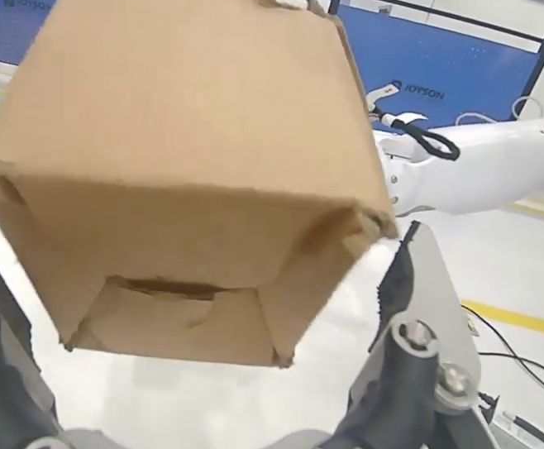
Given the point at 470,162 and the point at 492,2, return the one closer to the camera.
point at 470,162
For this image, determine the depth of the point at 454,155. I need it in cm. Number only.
32
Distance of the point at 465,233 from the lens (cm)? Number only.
251
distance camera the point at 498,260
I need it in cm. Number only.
229
